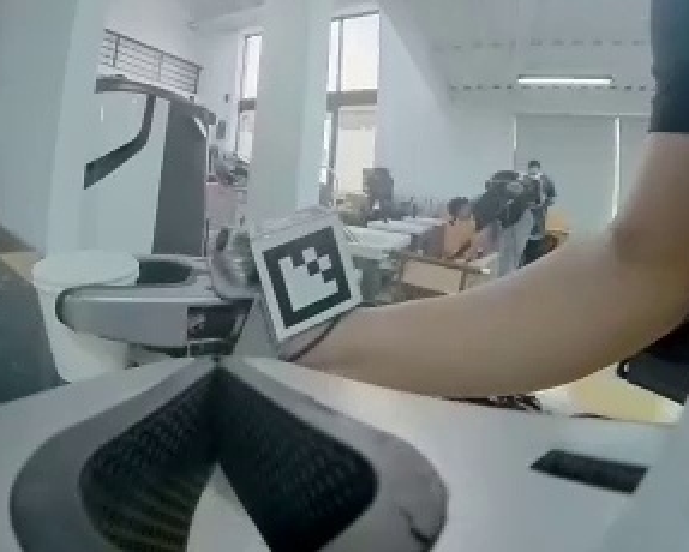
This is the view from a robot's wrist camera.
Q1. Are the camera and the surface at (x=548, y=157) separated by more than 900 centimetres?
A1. No

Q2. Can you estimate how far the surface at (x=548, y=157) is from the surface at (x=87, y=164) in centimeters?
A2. 654.7

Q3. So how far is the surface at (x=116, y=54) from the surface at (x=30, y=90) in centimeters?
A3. 616.9

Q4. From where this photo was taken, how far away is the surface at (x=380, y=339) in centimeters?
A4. 27.0

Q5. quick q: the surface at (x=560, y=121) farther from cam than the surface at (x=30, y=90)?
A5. Yes

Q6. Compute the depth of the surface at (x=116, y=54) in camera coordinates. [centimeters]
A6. 478.5

